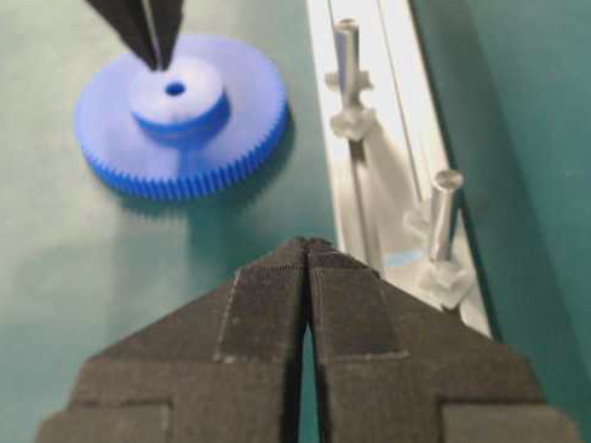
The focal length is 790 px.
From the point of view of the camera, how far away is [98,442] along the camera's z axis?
8.0 centimetres

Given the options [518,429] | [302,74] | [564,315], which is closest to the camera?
[518,429]

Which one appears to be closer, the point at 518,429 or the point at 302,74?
the point at 518,429

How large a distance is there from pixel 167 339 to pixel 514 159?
35.8cm

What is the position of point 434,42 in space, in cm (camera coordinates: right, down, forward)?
(8.7, -11.2, 49.5)

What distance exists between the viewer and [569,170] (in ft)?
1.379

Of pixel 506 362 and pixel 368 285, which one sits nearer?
pixel 506 362

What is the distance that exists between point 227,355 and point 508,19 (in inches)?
17.85

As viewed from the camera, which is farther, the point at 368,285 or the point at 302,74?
the point at 302,74

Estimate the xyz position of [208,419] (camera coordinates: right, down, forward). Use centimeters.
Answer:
(-0.9, 2.1, 8.2)

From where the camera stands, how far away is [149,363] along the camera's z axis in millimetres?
95

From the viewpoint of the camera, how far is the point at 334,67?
471 mm

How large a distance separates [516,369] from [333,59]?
402mm

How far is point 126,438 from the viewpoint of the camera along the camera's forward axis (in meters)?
0.080

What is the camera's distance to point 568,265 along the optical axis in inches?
15.05

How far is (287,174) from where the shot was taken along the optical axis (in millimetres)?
437

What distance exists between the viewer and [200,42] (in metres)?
0.500

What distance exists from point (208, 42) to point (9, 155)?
14.0 centimetres

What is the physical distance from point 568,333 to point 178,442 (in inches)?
12.29

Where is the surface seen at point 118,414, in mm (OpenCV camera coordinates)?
(-19, 20, 83)

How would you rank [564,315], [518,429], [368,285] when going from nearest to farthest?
[518,429] < [368,285] < [564,315]

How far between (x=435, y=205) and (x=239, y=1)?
27.5cm

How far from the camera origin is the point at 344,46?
1.326 ft
